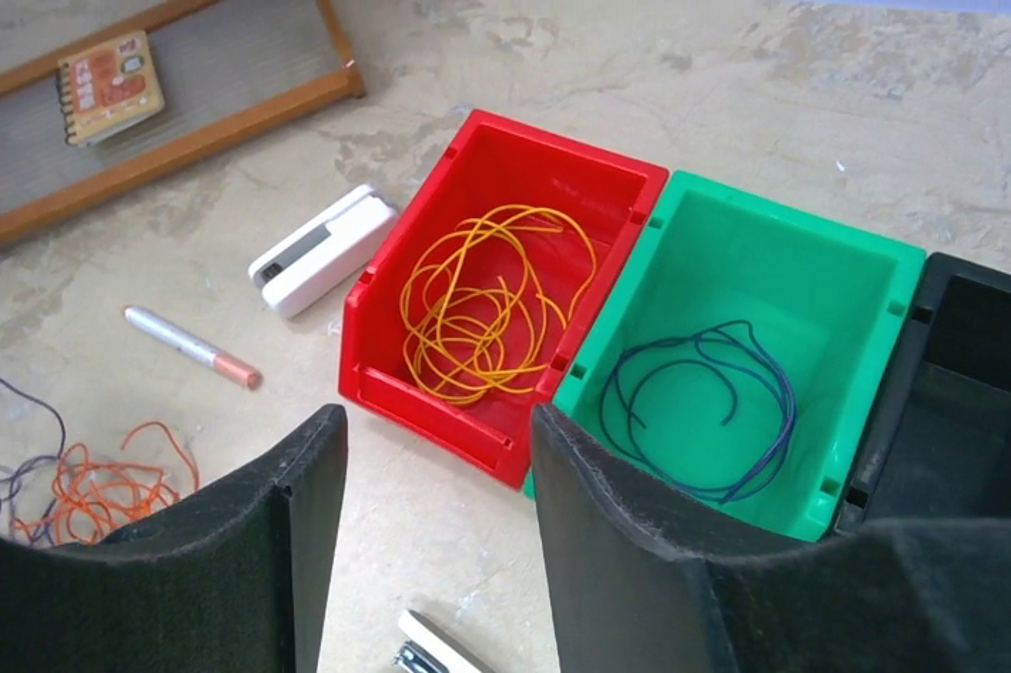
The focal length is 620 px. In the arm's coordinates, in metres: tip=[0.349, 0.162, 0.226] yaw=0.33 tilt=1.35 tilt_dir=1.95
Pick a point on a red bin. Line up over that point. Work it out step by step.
Red bin: pixel (441, 399)
Going straight down, the gripper lands at: (520, 546)
Offset right in the image ≈ -0.034 m
Offset up in the image ≈ 0.070 m
Image right, in the arm's axes = (cos(yaw), sin(yaw)) = (cos(0.33), sin(0.33)) = (0.946, 0.324)
Image up, in the arm's axes = (-sin(yaw), cos(yaw)) = (-0.324, 0.946)
Move = offset right × image right + offset up × image up = -0.034 × (0.946, 0.324) + 0.070 × (-0.324, 0.946) = (-0.055, 0.055) m
New position = tip + move = (0.349, 0.162) + (-0.055, 0.055) = (0.294, 0.217) m
Distance to move = √((-0.055)² + 0.055²) = 0.078 m
Already lined up (within 0.02 m)? 0.078 ≥ 0.02, so no
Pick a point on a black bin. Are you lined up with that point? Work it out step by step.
Black bin: pixel (968, 385)
Going straight down, the gripper lands at: (520, 546)
Offset right in the image ≈ 0.242 m
Offset up in the image ≈ 0.075 m
Image right, in the arm's axes = (cos(yaw), sin(yaw)) = (cos(0.33), sin(0.33)) = (0.946, 0.324)
Image up, in the arm's axes = (-sin(yaw), cos(yaw)) = (-0.324, 0.946)
Move = offset right × image right + offset up × image up = 0.242 × (0.946, 0.324) + 0.075 × (-0.324, 0.946) = (0.205, 0.149) m
New position = tip + move = (0.349, 0.162) + (0.205, 0.149) = (0.554, 0.311) m
Distance to move = √(0.205² + 0.149²) = 0.253 m
Lined up (within 0.02 m)? 0.253 ≥ 0.02, so no
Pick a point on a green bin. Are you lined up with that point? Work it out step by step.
Green bin: pixel (813, 271)
Going straight down, the gripper lands at: (520, 546)
Offset right in the image ≈ 0.162 m
Offset up in the image ≈ 0.123 m
Image right, in the arm's axes = (cos(yaw), sin(yaw)) = (cos(0.33), sin(0.33)) = (0.946, 0.324)
Image up, in the arm's axes = (-sin(yaw), cos(yaw)) = (-0.324, 0.946)
Move = offset right × image right + offset up × image up = 0.162 × (0.946, 0.324) + 0.123 × (-0.324, 0.946) = (0.113, 0.169) m
New position = tip + move = (0.349, 0.162) + (0.113, 0.169) = (0.462, 0.331) m
Distance to move = √(0.113² + 0.169²) = 0.203 m
Lined up (within 0.02 m)? 0.203 ≥ 0.02, so no
